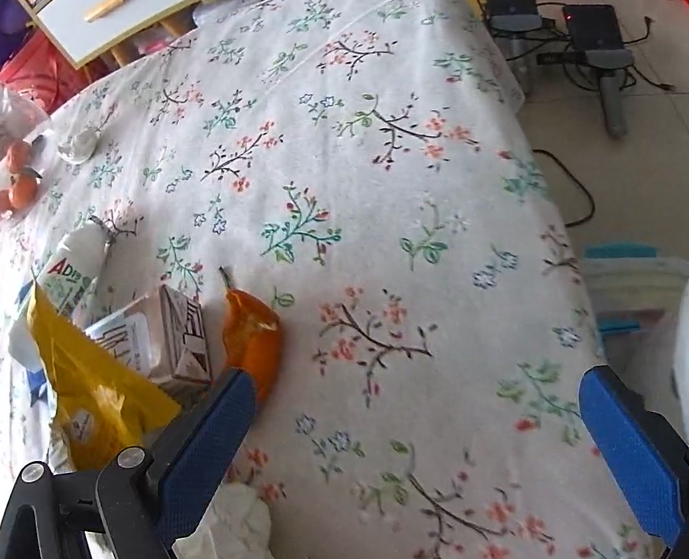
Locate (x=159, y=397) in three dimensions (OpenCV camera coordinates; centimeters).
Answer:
(-8.9, 5.6, 17.5)

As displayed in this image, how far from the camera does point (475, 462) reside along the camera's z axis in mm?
153

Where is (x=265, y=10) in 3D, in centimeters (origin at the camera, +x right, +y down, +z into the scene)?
(-8.5, -24.8, 32.0)

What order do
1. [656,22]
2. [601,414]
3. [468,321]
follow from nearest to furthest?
[601,414], [468,321], [656,22]

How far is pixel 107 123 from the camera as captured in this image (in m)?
0.335

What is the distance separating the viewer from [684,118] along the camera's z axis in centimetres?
47.5

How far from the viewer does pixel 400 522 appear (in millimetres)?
154

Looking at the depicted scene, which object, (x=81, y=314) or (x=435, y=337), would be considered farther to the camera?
(x=81, y=314)

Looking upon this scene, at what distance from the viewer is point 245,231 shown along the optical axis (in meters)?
0.233

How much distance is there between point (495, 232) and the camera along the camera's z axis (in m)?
0.185

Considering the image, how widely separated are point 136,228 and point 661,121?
74.0cm

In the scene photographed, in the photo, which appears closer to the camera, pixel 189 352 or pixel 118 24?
pixel 189 352

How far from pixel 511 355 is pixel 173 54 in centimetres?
39.3

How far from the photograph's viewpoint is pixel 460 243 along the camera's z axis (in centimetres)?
18.9

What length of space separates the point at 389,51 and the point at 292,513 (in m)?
0.285

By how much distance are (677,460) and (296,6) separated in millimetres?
394

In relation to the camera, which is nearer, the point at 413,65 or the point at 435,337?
the point at 435,337

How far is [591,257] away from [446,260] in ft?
0.850

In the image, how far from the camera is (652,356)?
24.0cm

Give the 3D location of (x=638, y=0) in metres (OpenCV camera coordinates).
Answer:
(0.642, -0.645, 0.584)

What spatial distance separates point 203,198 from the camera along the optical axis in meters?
0.253

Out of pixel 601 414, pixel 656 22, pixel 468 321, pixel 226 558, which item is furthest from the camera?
pixel 656 22
